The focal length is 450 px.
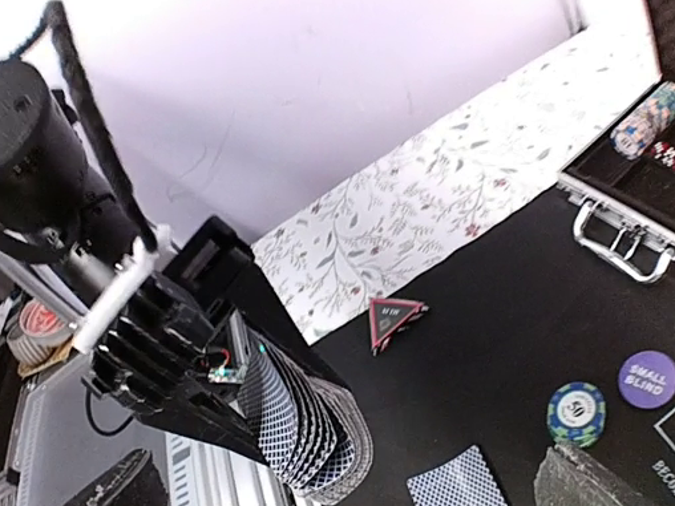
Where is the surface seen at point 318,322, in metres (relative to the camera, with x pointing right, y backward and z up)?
(-0.021, -0.491, -0.075)

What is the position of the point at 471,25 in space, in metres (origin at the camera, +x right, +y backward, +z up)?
(0.213, -0.642, 0.364)

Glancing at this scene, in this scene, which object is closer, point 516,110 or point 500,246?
point 500,246

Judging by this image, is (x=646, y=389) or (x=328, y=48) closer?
(x=646, y=389)

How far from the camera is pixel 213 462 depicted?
42.3 cm

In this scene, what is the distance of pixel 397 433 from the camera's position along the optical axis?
35.3 centimetres

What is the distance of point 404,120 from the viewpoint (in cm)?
70.2

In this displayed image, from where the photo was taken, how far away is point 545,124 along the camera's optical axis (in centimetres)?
51.9

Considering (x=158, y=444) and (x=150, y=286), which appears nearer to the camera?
(x=150, y=286)

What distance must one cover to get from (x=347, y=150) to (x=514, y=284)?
0.394 metres

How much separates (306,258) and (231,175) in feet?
0.653

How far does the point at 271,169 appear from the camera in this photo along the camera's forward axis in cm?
68.8

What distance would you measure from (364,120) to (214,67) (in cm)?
24.4

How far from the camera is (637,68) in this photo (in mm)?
496

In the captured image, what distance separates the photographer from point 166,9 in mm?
519

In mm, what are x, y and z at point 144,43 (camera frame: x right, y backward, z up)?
(-265, -535, 285)

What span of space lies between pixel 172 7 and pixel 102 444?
0.600 m

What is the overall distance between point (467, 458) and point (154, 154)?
1.865 ft

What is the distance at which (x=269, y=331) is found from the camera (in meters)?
0.194

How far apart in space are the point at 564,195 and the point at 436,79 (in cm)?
34.1

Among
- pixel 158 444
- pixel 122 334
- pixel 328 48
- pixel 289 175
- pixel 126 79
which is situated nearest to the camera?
pixel 122 334

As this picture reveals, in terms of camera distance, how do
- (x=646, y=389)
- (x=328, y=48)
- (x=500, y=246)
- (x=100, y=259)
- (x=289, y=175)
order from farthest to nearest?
(x=289, y=175) > (x=328, y=48) > (x=500, y=246) > (x=646, y=389) > (x=100, y=259)

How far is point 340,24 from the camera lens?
0.596 metres
